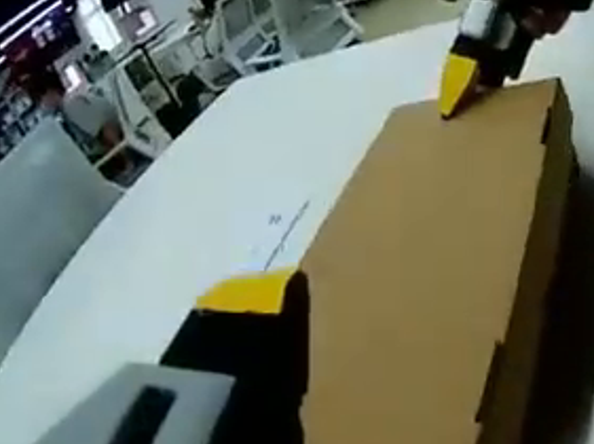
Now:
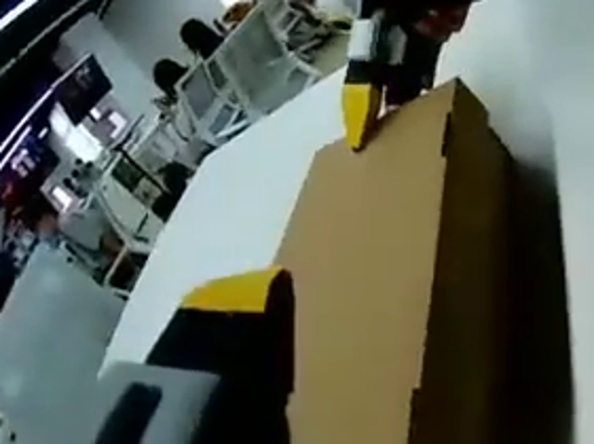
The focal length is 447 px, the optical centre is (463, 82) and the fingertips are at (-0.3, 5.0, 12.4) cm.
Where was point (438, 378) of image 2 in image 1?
[512, 341]
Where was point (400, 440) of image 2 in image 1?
[476, 387]
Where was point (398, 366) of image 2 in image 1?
[479, 322]
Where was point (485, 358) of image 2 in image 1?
[532, 337]
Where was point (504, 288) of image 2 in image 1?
[552, 279]
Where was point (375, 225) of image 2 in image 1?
[462, 192]
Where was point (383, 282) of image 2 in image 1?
[468, 247]
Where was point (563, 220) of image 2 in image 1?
out of view
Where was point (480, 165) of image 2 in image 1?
[563, 163]
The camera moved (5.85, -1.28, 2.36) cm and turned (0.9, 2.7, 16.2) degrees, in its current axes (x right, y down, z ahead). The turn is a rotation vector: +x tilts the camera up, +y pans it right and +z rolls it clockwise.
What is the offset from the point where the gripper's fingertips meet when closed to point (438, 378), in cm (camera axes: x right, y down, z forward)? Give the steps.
In image 1: (512, 341)
Lens distortion: too large to triangulate
Estimated depth ≈ 16.6 cm
Right of the camera ≈ -1.1 cm
Down from the camera ≈ 13.1 cm
From the fingertips = (right, down, depth) - fingertips = (-1.1, 13.1, 16.6) - (-0.3, 5.0, 12.4) = (-0.8, 8.1, 4.2) cm
Between the fingers? no
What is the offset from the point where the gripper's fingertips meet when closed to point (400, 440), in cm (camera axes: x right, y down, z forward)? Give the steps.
In image 1: (476, 387)
Lens distortion: too large to triangulate
Estimated depth ≈ 13.3 cm
Right of the camera ≈ -2.5 cm
Down from the camera ≈ 14.2 cm
From the fingertips = (right, down, depth) - fingertips = (-2.5, 14.2, 13.3) - (-0.3, 5.0, 12.4) = (-2.2, 9.2, 0.9) cm
Between the fingers? no
